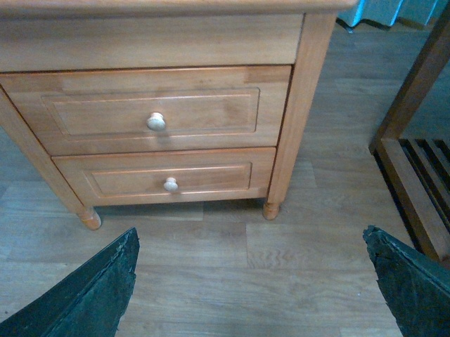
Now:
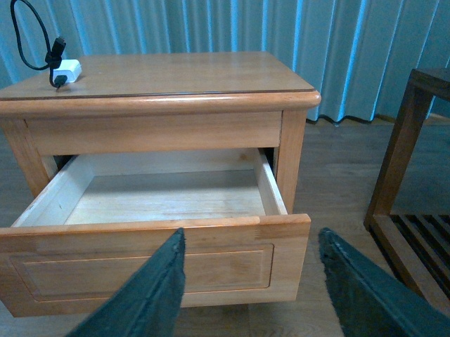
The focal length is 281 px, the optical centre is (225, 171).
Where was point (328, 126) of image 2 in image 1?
[340, 31]
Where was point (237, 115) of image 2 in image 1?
[244, 19]
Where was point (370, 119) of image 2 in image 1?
[390, 24]
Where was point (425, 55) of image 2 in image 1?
out of view
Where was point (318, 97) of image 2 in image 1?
out of view
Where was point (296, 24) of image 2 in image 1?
out of view
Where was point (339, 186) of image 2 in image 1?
[347, 104]
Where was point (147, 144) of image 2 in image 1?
[128, 58]
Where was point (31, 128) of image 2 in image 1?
out of view
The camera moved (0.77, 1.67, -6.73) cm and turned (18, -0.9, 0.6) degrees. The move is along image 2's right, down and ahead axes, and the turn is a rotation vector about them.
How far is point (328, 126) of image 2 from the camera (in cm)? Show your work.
Match in image 1: (340, 31)
Lens distortion: small
Corrected for the turn = (340, 31) rotated by (-18, 0.9, -0.6) degrees = (333, 128)
Disparity in x = 333 − 328 = 5 px, too small to triangulate
Estimated depth ≈ 158.6 cm
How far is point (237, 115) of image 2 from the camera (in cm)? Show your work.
Match in image 1: (244, 19)
Lens distortion: small
Corrected for the turn = (244, 19) rotated by (-18, 0.9, -0.6) degrees = (245, 119)
Disparity in x = 245 − 237 = 8 px, too small to triangulate
Estimated depth ≈ 41.0 cm
